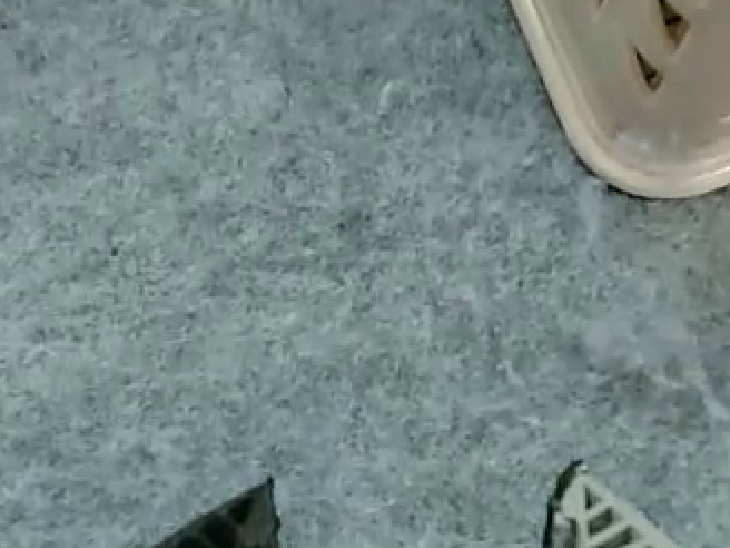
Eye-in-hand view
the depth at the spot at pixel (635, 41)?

0.149 m

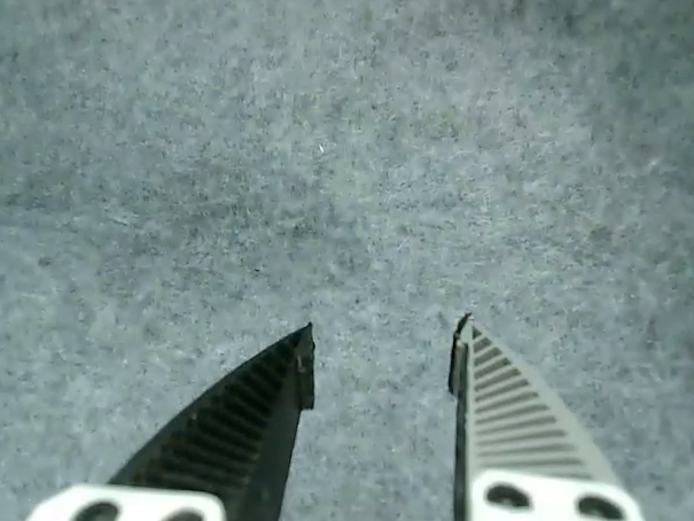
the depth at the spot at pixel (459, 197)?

0.160 m

